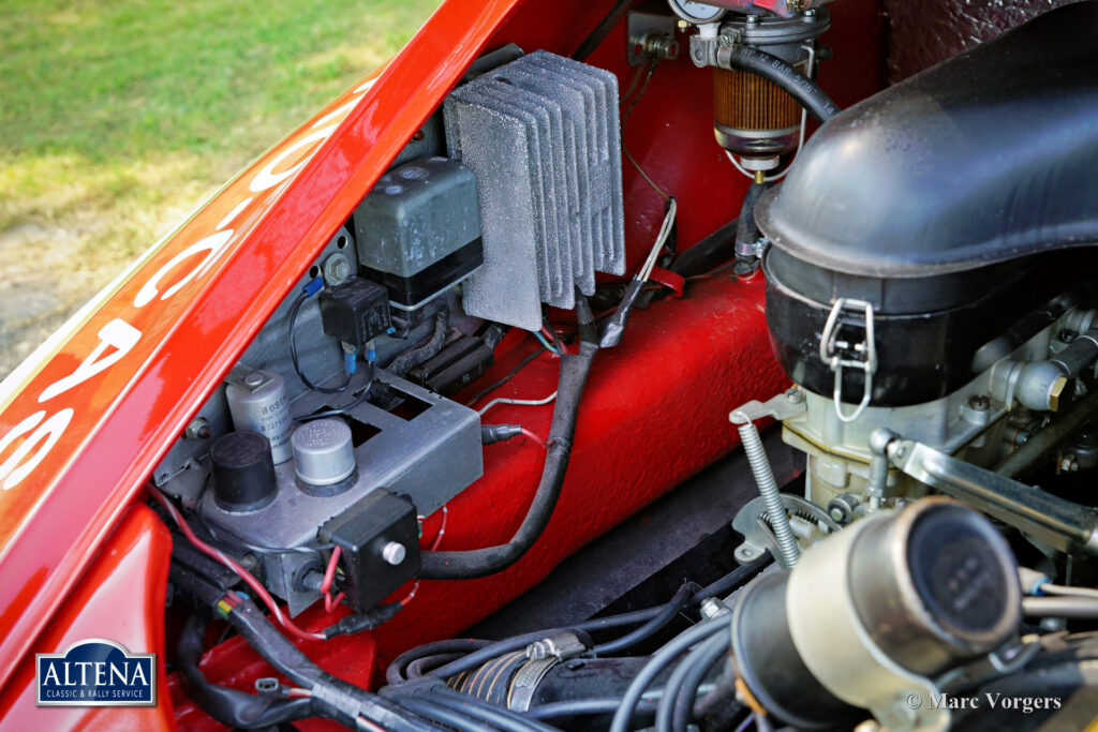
Prompt: So how far away from us is the coil spring @ (770, 494) in this picture? Tell me briefly.
Response: Around 854 mm.

Prompt: Camera distance of the red wire @ (234, 567)? Tell me briefly.
Response: That's 813 mm.

Prompt: Which is nearer to us in this shot, the point at (854, 586) or the point at (996, 281)? Tell me briefly.
Response: I'd say the point at (854, 586).

Prompt: Please verify whether the lens is less than 400 mm from the black plastic housing @ (371, 546).
Response: No.

